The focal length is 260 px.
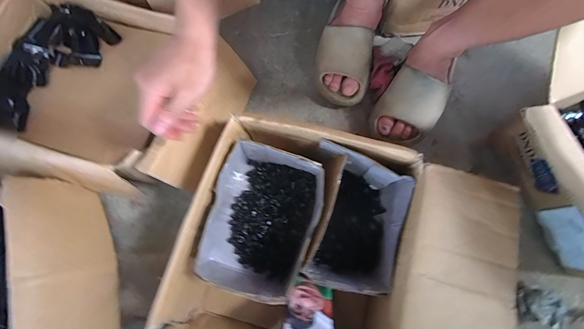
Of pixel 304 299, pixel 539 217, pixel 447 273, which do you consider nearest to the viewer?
pixel 447 273

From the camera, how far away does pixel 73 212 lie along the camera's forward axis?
444 mm

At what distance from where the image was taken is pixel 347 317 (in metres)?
0.516

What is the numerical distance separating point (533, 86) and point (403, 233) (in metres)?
0.479

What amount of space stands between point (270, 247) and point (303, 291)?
8.6 cm

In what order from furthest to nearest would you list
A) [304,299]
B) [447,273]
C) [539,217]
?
[539,217] → [304,299] → [447,273]

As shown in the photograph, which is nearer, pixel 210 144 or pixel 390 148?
pixel 390 148

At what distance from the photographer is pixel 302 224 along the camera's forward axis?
0.437m

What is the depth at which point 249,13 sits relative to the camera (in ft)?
1.964

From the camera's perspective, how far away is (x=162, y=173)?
39.1 cm

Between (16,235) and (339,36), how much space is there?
1.939ft

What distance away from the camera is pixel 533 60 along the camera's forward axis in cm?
56.2

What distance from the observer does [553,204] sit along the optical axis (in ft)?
1.429

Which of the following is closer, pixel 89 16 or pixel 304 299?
pixel 304 299

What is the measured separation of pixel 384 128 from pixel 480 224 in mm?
220

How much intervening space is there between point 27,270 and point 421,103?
0.656m

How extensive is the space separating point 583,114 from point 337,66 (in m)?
0.470

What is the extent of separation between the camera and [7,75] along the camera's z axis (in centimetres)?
46.2

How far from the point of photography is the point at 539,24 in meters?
0.291

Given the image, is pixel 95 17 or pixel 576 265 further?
pixel 95 17

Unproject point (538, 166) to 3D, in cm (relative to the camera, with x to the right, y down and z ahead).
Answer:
(40.1, 0.3, 42.9)

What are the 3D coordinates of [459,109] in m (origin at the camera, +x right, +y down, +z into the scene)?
(0.350, -0.115, 0.552)

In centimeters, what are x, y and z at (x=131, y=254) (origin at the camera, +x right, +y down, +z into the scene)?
(-29.0, 16.3, 47.8)
